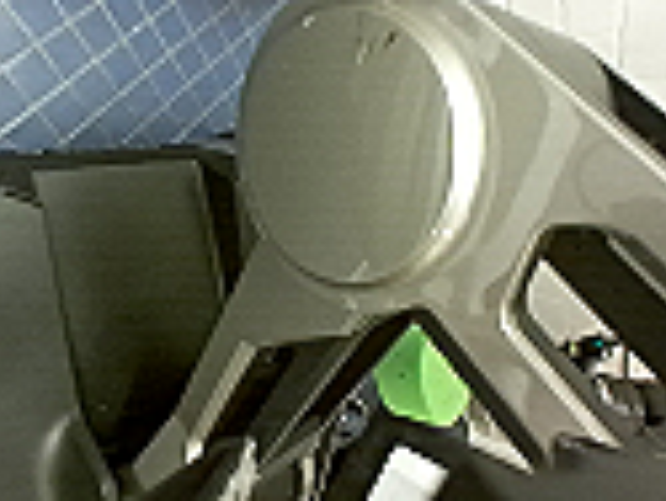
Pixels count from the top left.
Question: How much distance separates the camera from the surface at 125,173?
Answer: approximately 17.7in

Question: What's the 3D distance the surface at 125,301 to the surface at 50,210?
Answer: approximately 4.2in

Question: Is the surface at 71,338 nearer to the camera than the surface at 231,29, or the other way round?
Answer: the surface at 71,338

Question: Which has the larger depth value, the surface at 55,365 or the surface at 125,301?
Answer: the surface at 125,301

